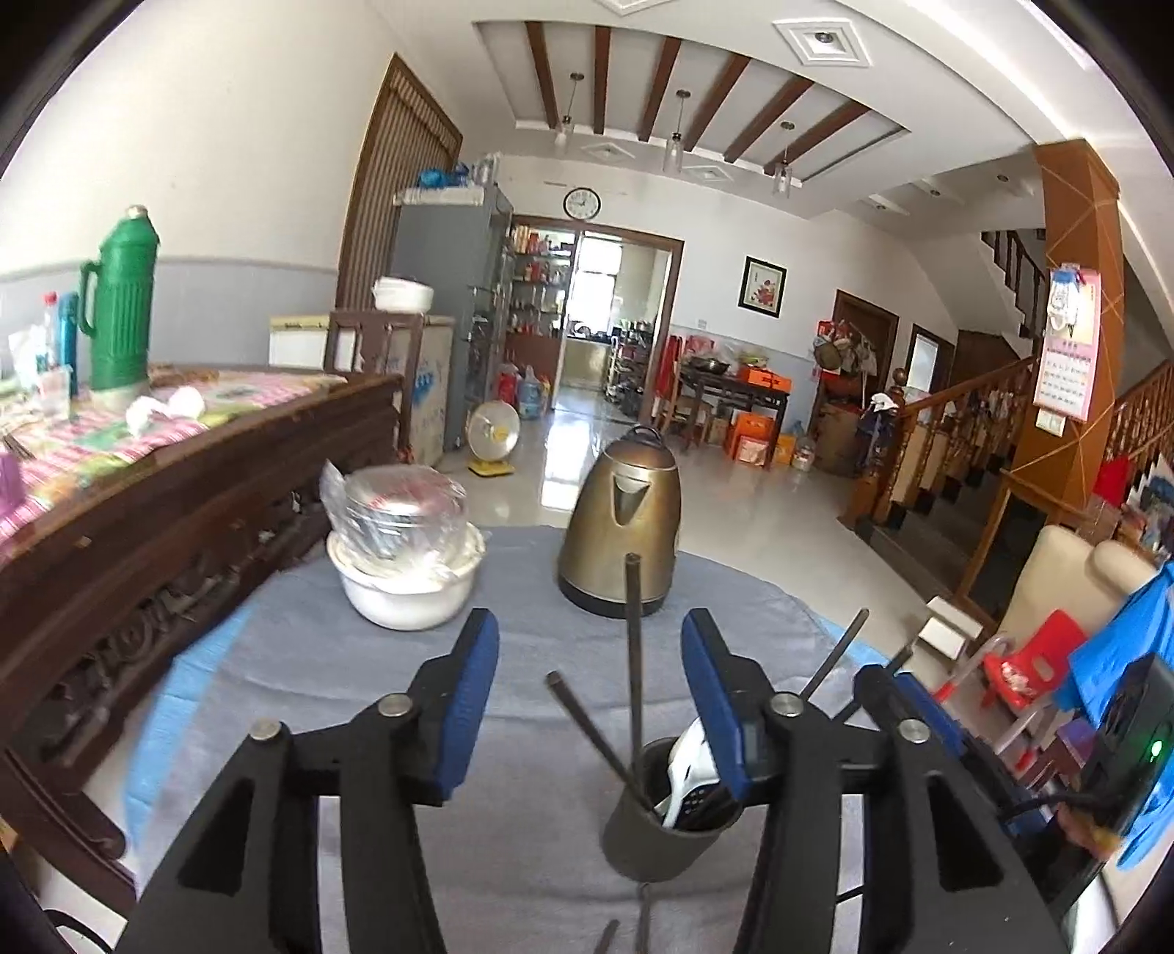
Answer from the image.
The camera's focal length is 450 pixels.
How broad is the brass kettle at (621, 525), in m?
0.132 metres

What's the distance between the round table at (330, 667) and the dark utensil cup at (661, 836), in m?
0.331 metres

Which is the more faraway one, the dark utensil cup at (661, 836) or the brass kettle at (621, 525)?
the brass kettle

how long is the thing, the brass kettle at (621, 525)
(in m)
0.231 metres

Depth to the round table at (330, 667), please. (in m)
0.364 metres

